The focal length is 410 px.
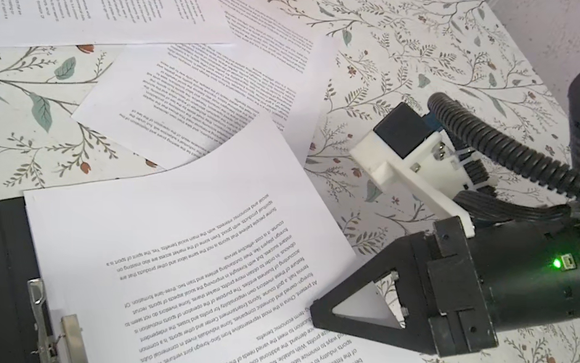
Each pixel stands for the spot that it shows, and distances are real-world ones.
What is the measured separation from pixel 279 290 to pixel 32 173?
0.701 feet

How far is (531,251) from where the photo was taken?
241mm

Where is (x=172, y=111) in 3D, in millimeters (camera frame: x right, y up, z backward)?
(-115, 62, -392)

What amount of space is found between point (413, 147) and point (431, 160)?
0.046 ft

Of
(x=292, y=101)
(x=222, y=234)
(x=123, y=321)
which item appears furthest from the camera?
(x=292, y=101)

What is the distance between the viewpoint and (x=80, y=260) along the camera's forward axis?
270mm

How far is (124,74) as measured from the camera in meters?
0.390

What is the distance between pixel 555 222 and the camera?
248 millimetres

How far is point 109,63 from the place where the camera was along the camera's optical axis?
38.8 centimetres

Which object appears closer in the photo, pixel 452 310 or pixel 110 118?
pixel 452 310

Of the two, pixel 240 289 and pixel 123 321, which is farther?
pixel 240 289

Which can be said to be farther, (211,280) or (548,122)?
(548,122)

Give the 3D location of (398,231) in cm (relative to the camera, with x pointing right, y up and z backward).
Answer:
(10.5, -5.0, -44.4)

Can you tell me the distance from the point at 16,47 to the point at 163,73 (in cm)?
13.3

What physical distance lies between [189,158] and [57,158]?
0.367 ft

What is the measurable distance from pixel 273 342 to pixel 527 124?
0.543 m

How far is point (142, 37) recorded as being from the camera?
42.6 cm

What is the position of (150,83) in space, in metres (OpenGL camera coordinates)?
(-0.139, 0.088, -0.398)

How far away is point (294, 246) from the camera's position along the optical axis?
366 mm

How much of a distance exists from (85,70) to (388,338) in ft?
1.089

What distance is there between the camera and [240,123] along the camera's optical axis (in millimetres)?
424

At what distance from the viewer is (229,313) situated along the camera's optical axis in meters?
0.304

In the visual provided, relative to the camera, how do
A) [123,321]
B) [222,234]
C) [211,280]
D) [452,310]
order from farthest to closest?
[222,234] → [211,280] → [123,321] → [452,310]
